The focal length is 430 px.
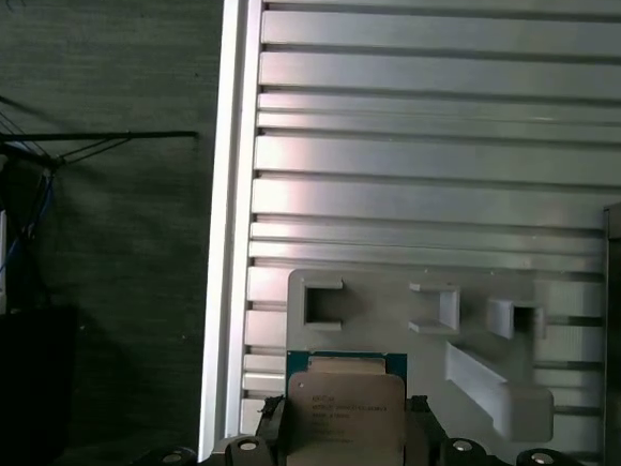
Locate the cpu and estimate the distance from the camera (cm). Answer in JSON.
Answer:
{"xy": [346, 430], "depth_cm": 15.0}

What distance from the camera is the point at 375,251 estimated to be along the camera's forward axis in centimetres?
38.3

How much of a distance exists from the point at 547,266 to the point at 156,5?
136.6 cm

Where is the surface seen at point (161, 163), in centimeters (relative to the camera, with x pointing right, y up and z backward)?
(-44.2, 20.6, -127.2)

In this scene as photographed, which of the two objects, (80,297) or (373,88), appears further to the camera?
(80,297)

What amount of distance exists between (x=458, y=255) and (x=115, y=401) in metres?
1.19

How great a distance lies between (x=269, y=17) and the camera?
0.40 metres

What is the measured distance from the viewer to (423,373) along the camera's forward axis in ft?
1.20

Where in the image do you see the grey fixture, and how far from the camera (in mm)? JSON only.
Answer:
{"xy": [407, 304], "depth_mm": 371}

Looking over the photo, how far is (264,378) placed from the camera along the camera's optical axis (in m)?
0.38

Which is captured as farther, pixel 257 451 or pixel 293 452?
pixel 293 452

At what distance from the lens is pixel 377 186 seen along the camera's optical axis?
387 millimetres

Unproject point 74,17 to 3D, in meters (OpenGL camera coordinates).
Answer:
(-0.728, 0.664, -1.331)

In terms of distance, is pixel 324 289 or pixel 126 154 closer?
pixel 324 289

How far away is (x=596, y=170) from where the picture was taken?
0.38 m

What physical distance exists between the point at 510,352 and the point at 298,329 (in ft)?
0.62

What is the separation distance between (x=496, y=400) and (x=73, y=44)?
1.53 m

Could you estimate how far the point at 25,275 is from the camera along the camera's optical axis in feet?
4.07

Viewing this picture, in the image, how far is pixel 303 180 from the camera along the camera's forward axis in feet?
1.28
